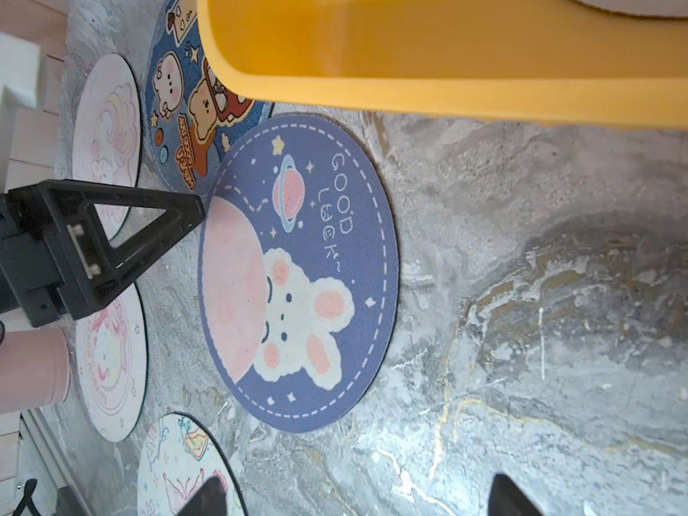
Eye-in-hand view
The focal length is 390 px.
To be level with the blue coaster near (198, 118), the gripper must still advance 10.4 inches.
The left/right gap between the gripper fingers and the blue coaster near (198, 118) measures 5.2 inches to the left.
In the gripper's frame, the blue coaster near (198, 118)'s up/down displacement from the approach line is 2.1 inches up.
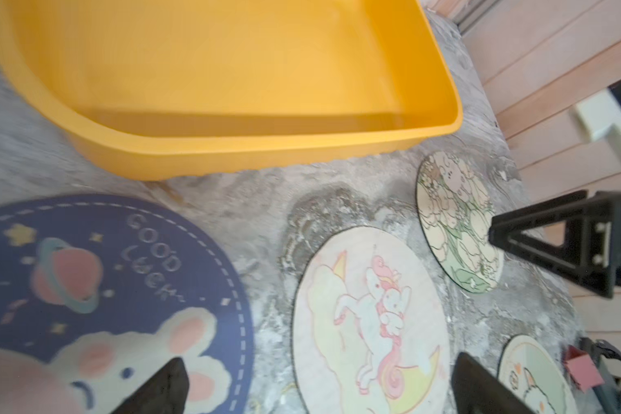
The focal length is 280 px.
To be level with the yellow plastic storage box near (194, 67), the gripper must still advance 7.1 inches.
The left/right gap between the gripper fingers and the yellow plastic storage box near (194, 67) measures 3.9 inches to the left.
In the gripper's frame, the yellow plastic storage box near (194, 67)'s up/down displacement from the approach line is 3.3 inches up.
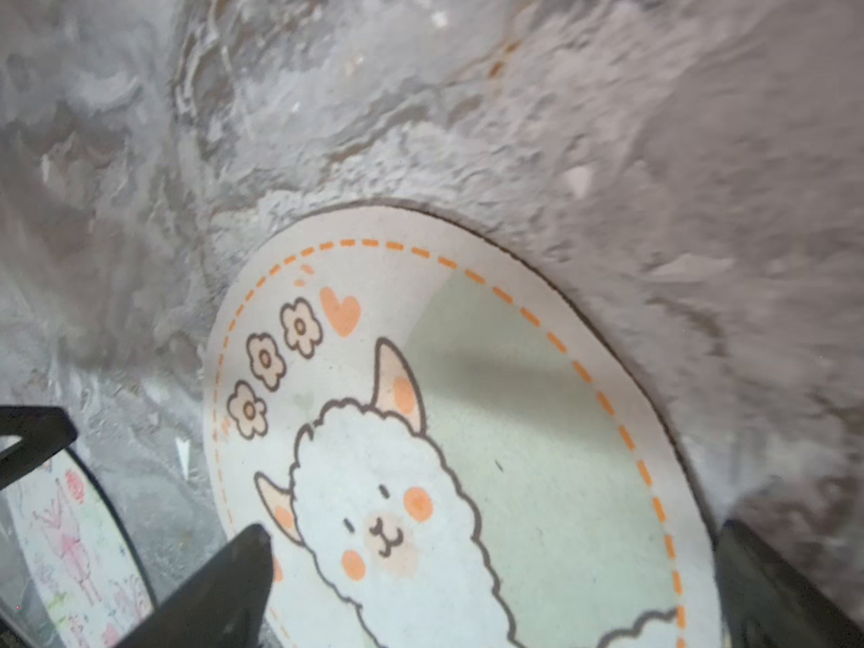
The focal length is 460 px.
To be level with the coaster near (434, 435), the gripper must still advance 1.4 inches.
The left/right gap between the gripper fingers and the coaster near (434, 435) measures 0.8 inches to the left.
